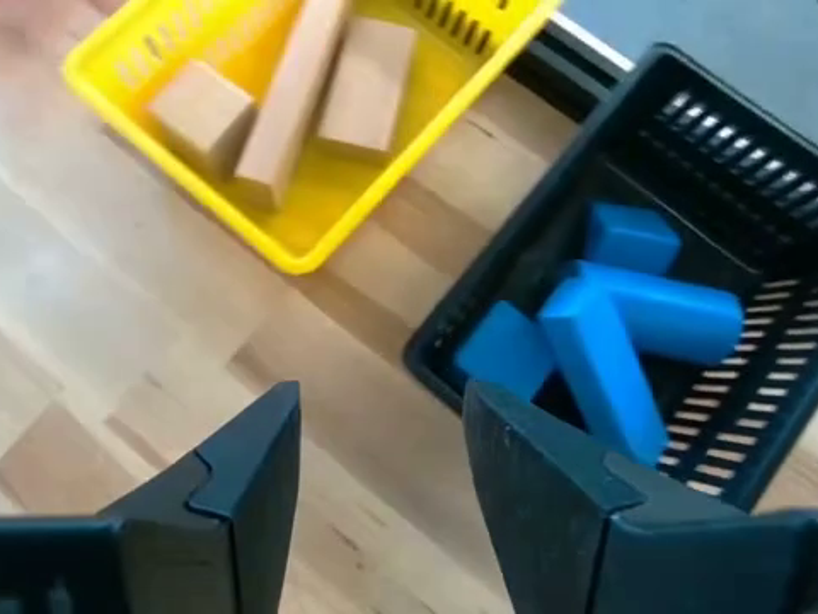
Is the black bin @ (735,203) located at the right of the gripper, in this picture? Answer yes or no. Yes
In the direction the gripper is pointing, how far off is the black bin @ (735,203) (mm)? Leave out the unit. 127
